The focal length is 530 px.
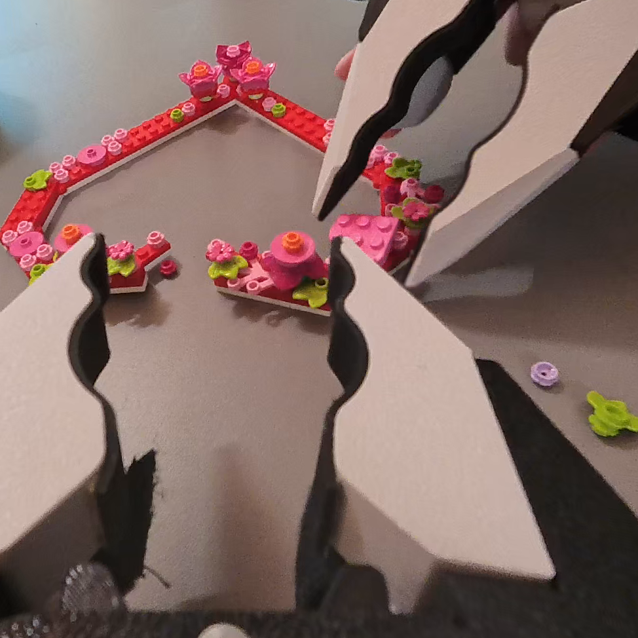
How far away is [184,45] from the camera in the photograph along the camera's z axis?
1.146 feet

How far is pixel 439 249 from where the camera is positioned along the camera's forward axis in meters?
0.187

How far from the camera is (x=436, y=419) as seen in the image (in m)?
0.086

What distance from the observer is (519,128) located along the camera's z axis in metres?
0.169

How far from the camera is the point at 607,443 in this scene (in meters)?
0.176

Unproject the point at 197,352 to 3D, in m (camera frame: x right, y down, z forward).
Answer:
(-0.048, 0.012, 0.196)

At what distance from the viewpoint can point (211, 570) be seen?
0.496 ft

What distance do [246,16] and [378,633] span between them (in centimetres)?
40.7

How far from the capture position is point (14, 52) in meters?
0.371

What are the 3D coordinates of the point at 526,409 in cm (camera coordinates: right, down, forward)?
(3.0, 1.4, 9.0)

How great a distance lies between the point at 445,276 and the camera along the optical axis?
0.216 meters

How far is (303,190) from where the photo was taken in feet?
0.822

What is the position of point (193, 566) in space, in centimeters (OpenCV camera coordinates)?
(-3.8, 7.1, 15.1)
